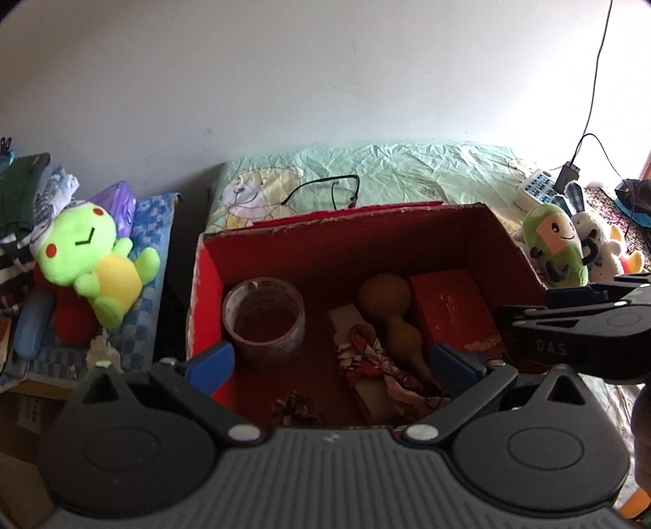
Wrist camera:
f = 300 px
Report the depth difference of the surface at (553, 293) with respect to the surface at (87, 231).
-97mm

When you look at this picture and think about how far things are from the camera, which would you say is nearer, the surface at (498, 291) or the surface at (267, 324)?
The surface at (498, 291)

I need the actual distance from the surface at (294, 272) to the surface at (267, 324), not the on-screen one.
73mm

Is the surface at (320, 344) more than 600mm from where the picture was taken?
No

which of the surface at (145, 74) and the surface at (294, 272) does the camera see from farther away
The surface at (145, 74)

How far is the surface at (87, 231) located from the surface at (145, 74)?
335mm

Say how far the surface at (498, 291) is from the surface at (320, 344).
197mm

